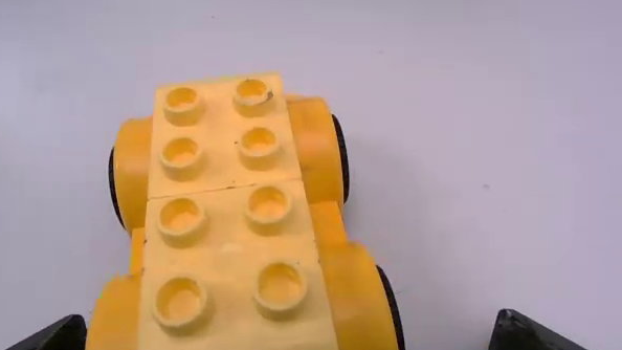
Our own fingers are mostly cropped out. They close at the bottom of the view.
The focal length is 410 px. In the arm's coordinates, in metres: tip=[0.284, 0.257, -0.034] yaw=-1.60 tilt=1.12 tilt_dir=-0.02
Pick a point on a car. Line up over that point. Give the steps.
Car: at (229, 235)
Going straight down, the gripper lands at: (291, 336)
Gap right in the image ≈ -0.010 m
Gap up in the image ≈ 0.009 m
Image right, in the arm's axes = (cos(yaw), sin(yaw)) = (cos(-1.60), sin(-1.60)) = (-0.029, -1.000)
Image up, in the arm's axes = (-sin(yaw), cos(yaw)) = (1.000, -0.029)
Move = gap right × image right + gap up × image up = -0.010 × (-0.029, -1.000) + 0.009 × (1.000, -0.029) = (0.009, 0.010) m
Goal = tip + move = (0.284, 0.257) + (0.009, 0.010) = (0.293, 0.267) m
Distance to move = √(0.009² + 0.010²) = 0.013 m
Lined up before the move (within 0.02 m)? 0.013 < 0.02, so yes
